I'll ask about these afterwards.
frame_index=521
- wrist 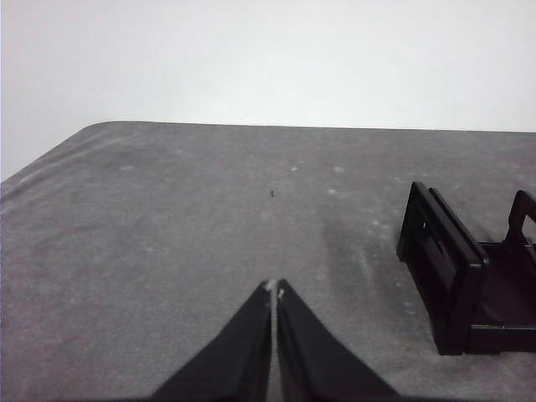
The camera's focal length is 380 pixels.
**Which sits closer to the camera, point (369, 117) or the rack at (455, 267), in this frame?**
Between the rack at (455, 267) and point (369, 117), the nearer to the camera turns out to be the rack at (455, 267).

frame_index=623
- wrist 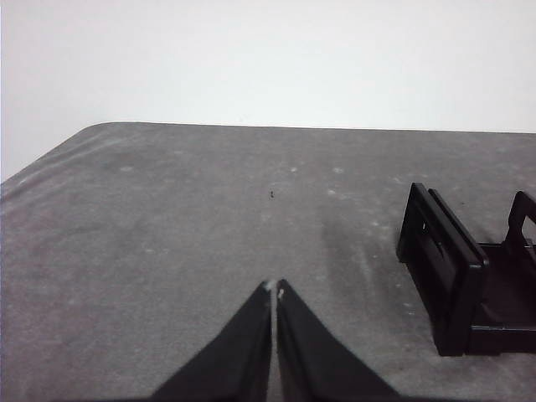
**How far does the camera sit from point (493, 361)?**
Point (493, 361) lies at roughly 26.2 cm from the camera.

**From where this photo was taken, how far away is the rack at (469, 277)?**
Seen from the camera, the rack at (469, 277) lies at a depth of 23.5 cm.

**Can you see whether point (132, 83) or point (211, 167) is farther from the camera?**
For point (132, 83) versus point (211, 167), the deeper object is point (132, 83).

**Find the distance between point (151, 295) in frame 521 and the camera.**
The camera is separated from point (151, 295) in frame 521 by 31.5 cm.

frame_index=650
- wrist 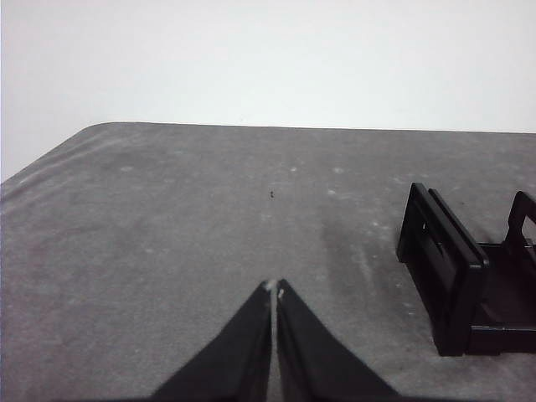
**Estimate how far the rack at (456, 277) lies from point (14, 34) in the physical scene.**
The real-world distance between point (14, 34) and the rack at (456, 277) is approximately 79.6 cm.

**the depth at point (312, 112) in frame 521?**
Relative to the camera, point (312, 112) in frame 521 sits at a depth of 71.9 cm.

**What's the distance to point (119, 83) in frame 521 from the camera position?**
The camera sees point (119, 83) in frame 521 at a depth of 70.9 cm.

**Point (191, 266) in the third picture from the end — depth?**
The range from the camera to point (191, 266) in the third picture from the end is 34.9 cm.

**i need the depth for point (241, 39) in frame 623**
The z-distance from the camera to point (241, 39) in frame 623 is 66.3 cm.

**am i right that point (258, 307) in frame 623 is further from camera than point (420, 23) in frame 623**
no

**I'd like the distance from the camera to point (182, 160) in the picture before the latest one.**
Point (182, 160) in the picture before the latest one appears at a camera distance of 58.1 cm.

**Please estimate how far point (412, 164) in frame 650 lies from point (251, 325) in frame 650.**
Point (412, 164) in frame 650 and point (251, 325) in frame 650 are 53.7 cm apart.

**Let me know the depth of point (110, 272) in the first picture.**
The camera is separated from point (110, 272) in the first picture by 34.1 cm.

